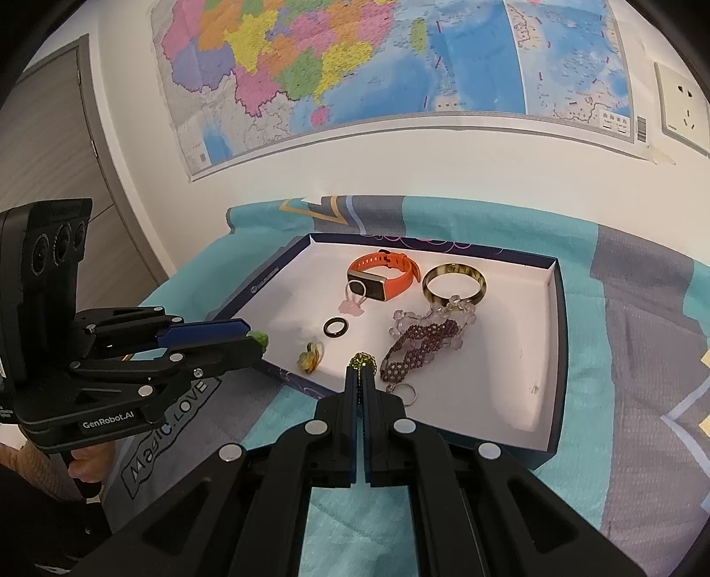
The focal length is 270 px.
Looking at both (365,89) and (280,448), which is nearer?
(280,448)

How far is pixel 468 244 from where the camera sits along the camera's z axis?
0.252 metres

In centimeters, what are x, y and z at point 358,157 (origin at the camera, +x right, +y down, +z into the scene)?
(0.6, -18.7, 35.8)

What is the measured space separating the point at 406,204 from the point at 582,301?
0.244 meters

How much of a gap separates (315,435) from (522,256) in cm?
24.2

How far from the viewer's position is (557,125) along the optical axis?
0.623 feet

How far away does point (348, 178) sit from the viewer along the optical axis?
389 millimetres

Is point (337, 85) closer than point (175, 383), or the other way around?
point (175, 383)

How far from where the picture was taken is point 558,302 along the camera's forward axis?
7.01 inches

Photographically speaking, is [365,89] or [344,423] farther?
[365,89]

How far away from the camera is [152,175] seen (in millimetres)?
772

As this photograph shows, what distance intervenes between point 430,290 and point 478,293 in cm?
4.8

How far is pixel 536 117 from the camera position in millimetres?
200

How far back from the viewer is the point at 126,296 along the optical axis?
1043 millimetres

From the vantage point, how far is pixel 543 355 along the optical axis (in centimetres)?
16.7

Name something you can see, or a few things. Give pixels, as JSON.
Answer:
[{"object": "mottled bangle", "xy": [455, 284]}, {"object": "purple woven bracelet", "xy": [419, 344]}, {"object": "clear bead strand", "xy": [437, 313]}, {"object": "silver ring", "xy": [405, 394]}, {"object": "black ring", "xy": [336, 327]}, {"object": "orange smart band", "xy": [384, 277]}]

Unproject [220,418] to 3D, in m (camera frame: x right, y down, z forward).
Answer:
(-0.114, 0.108, 0.190)

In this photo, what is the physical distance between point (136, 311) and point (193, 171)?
639 millimetres
